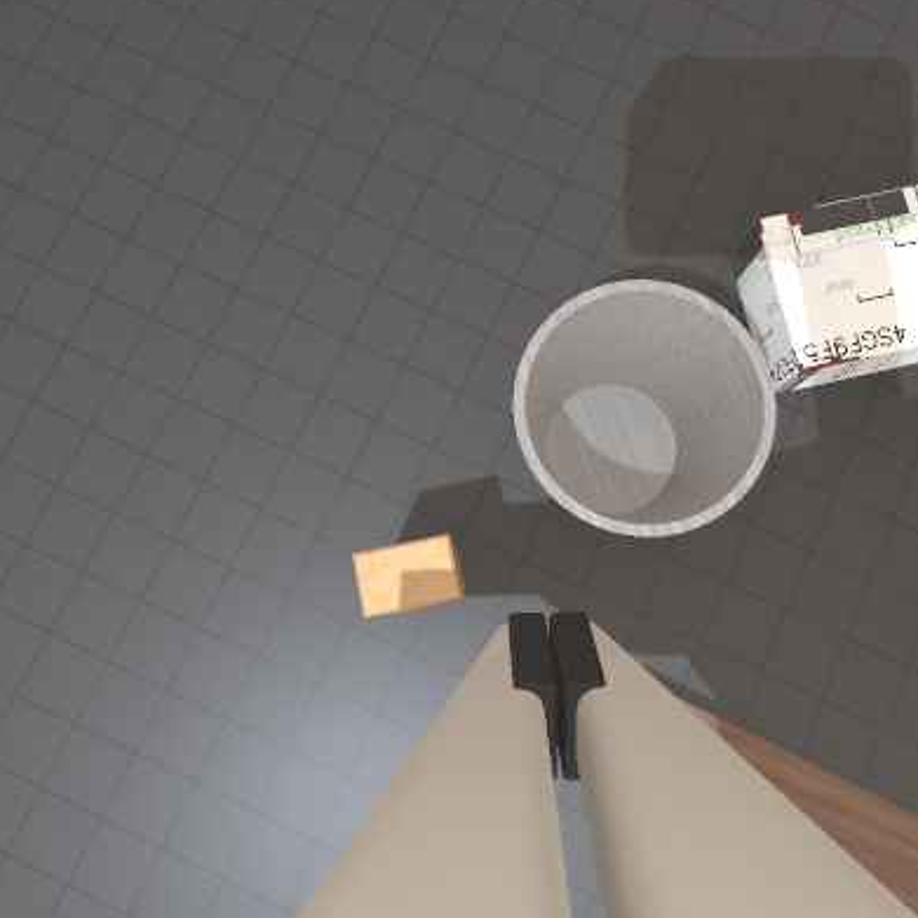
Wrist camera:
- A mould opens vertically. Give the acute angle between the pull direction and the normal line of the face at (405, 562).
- About 0 deg
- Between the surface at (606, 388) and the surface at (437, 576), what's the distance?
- About 9.2 cm
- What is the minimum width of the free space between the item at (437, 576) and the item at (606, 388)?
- About 2.4 cm
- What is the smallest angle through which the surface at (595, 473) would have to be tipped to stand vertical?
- About 90 deg
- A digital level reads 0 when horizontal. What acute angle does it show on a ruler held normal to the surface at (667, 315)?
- About 9 deg
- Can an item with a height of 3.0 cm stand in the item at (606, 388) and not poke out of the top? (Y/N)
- Y
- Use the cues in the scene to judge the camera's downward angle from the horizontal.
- About 80 deg
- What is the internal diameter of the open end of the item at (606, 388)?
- About 5.6 cm
